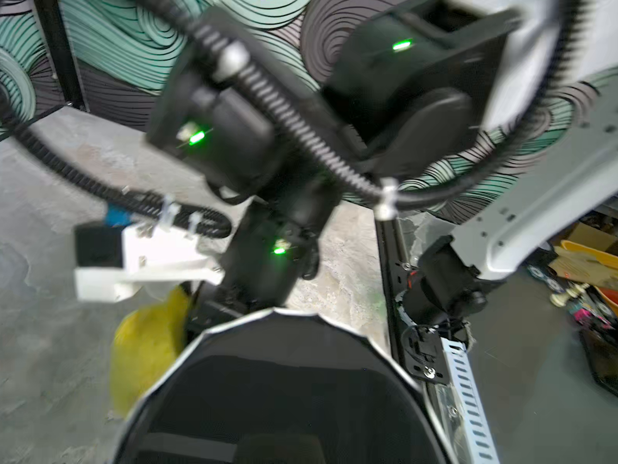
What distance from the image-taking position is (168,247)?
6.31 inches

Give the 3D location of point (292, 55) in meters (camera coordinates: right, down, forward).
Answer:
(-0.034, -0.315, 0.500)

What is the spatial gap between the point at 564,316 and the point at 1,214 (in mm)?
1017

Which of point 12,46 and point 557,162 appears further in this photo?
point 12,46

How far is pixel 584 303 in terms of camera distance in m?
0.616

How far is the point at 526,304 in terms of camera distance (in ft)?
1.895

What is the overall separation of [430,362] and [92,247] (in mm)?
433

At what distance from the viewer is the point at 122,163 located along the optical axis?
1.522ft

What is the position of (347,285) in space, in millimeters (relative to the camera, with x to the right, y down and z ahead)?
(64, 87, 454)

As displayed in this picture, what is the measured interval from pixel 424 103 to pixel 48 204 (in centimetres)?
50.9

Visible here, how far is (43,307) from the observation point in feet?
0.903

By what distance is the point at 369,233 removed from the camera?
1.856 feet

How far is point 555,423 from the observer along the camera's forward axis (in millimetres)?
417

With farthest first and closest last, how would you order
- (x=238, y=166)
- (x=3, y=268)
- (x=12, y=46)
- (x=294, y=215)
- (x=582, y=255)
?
(x=582, y=255) → (x=12, y=46) → (x=3, y=268) → (x=294, y=215) → (x=238, y=166)

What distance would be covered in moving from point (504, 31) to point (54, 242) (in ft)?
1.624

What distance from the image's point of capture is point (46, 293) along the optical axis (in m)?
0.285

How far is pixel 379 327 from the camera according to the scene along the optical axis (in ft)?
1.380

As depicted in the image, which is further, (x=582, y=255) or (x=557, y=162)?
(x=582, y=255)

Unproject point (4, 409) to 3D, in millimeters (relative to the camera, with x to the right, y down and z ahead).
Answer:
(-290, 158, 214)

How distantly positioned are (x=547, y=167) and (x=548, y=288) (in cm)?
47.8

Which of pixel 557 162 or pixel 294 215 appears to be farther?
pixel 557 162

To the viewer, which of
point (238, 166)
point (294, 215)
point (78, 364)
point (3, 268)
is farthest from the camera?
point (3, 268)

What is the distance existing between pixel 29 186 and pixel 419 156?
0.549 meters
